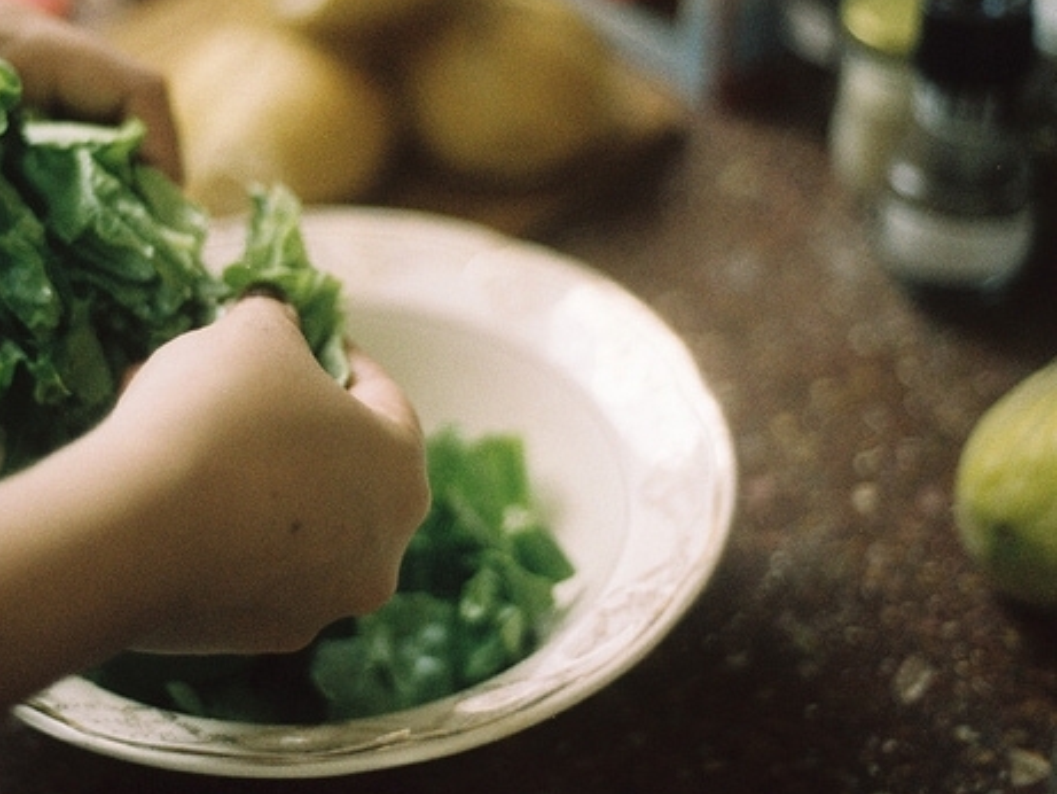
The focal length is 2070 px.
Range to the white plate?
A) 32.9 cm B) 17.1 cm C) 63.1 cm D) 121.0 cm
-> C) 63.1 cm
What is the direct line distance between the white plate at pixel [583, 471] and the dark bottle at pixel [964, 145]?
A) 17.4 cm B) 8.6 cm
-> A) 17.4 cm
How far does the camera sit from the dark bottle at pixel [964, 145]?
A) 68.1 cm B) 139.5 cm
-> A) 68.1 cm
